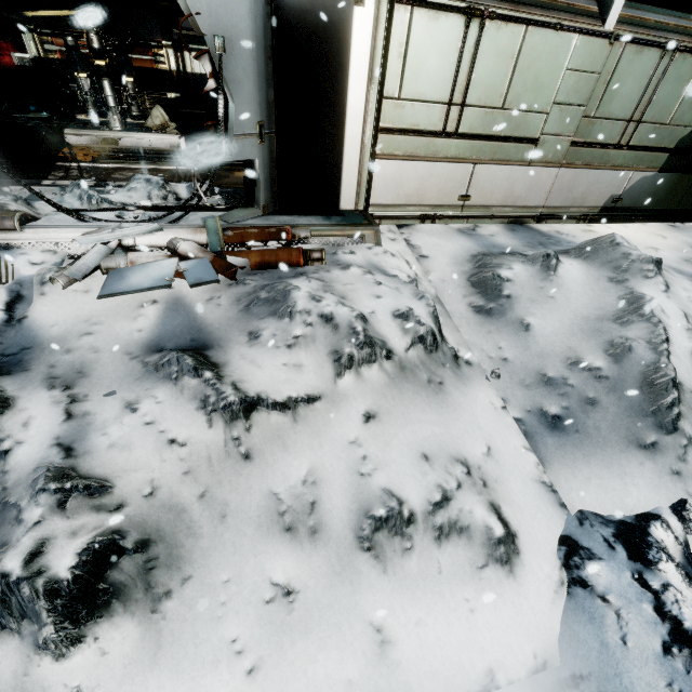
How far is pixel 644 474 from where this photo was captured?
11.1 feet

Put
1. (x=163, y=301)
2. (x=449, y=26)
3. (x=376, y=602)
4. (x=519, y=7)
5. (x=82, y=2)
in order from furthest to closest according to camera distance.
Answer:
1. (x=82, y=2)
2. (x=519, y=7)
3. (x=449, y=26)
4. (x=163, y=301)
5. (x=376, y=602)

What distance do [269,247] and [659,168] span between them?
791 centimetres

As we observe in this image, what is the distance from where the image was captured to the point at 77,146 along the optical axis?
30.4ft

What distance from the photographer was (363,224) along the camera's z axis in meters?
5.51

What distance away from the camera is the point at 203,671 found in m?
2.10

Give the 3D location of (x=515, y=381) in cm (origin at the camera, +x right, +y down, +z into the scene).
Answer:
(199, 41, 407)

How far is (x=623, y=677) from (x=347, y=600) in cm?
190

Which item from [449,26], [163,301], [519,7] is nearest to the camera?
[163,301]

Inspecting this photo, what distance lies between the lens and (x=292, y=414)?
2.89 m

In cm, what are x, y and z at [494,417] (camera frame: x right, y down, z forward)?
(159, 77, 369)

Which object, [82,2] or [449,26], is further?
[82,2]

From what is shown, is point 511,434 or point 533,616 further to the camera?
point 511,434

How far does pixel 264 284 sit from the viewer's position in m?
3.98

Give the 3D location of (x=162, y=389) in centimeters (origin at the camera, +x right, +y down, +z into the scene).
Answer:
(-145, 35, 273)

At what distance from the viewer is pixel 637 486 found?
130 inches

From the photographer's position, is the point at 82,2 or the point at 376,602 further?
the point at 82,2

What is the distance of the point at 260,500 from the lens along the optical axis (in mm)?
2572

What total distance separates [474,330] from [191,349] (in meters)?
3.44

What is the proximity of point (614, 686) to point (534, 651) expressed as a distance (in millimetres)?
476

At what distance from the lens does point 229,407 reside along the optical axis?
2639 millimetres

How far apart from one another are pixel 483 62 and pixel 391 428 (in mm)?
5441

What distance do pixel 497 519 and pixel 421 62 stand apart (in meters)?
5.72
